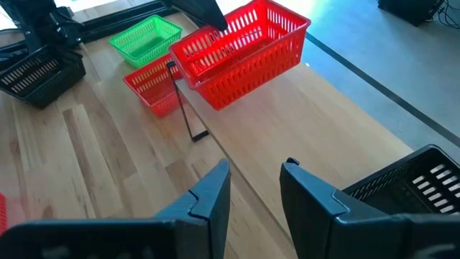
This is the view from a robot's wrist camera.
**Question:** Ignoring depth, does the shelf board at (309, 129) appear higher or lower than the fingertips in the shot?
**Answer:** higher

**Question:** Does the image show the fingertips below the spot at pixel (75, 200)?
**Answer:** no

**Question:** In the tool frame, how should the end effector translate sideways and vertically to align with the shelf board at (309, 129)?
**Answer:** 8.9 cm to the right, 5.3 cm down

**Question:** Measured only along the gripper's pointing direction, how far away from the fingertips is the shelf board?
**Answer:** 19.6 cm

